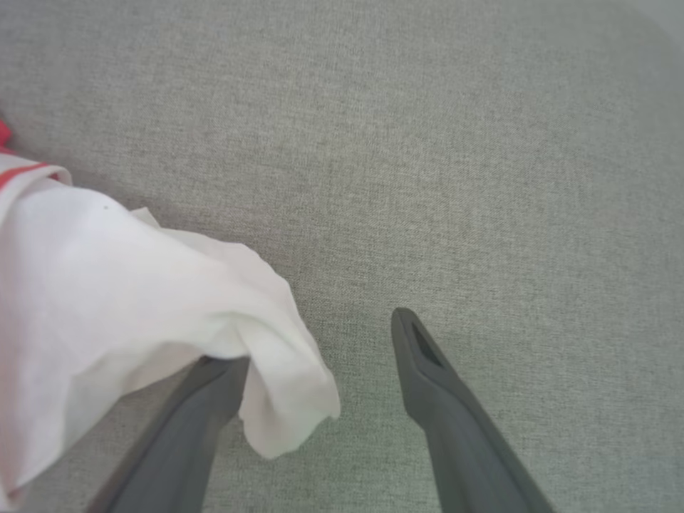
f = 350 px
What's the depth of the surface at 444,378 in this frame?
8.6 cm.
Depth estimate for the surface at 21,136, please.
14.4 cm.
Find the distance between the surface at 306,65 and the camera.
18.3 cm.
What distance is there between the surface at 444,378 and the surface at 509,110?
17.6 cm.
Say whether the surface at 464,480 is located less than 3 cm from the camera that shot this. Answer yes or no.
No.
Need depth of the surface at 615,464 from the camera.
16.0 cm.
